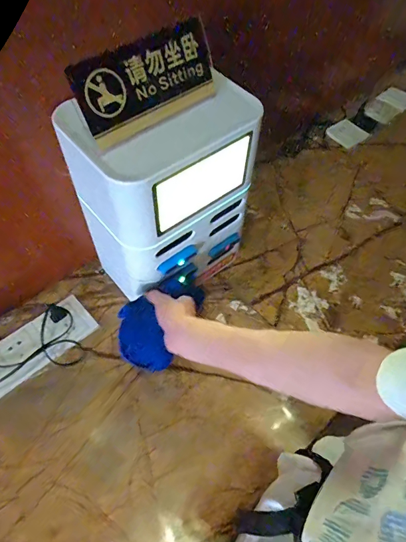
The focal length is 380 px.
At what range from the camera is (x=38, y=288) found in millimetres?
708

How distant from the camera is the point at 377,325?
2.273 ft

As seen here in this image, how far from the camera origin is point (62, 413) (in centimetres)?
59.5

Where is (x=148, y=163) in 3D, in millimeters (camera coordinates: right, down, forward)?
(-68, -136, 481)

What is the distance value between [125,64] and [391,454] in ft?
1.60

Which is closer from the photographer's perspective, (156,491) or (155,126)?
(155,126)

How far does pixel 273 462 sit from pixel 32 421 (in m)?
0.37

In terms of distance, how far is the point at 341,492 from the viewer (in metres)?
0.36

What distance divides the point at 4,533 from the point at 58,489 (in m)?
0.08

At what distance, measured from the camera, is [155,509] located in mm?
536

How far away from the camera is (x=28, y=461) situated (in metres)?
0.56

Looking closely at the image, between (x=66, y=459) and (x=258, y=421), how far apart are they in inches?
11.62

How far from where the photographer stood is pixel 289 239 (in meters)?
0.80

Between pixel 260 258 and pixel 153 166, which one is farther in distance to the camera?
pixel 260 258

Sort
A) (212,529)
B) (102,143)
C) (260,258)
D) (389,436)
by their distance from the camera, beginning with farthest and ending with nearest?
(260,258) > (212,529) > (102,143) > (389,436)

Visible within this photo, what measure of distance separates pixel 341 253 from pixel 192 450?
0.46 m

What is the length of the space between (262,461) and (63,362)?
35.5cm

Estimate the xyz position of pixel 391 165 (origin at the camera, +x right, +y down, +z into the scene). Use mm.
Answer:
(369, -206, 747)

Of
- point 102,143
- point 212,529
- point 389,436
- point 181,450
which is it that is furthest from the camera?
point 181,450

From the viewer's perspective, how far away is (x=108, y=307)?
2.310 ft

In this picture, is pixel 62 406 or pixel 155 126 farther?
pixel 62 406

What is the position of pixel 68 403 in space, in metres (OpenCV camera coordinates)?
(-0.214, 0.210, 0.603)

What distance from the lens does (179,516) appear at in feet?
1.75
